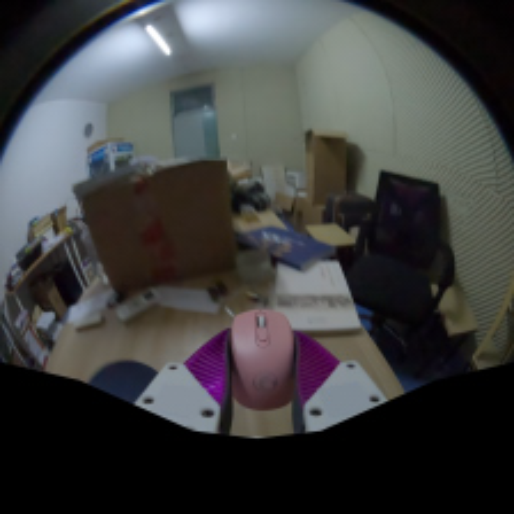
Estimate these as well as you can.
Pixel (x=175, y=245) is 10.9 cm above the work surface.
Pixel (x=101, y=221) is 22.7 cm above the work surface.
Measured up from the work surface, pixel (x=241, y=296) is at 0.0 cm.
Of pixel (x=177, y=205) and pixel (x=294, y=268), pixel (x=177, y=205) is higher.
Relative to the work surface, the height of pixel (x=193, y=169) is 29.2 cm.
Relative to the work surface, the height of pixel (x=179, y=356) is 0.0 cm.
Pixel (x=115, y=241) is 16.1 cm above the work surface.
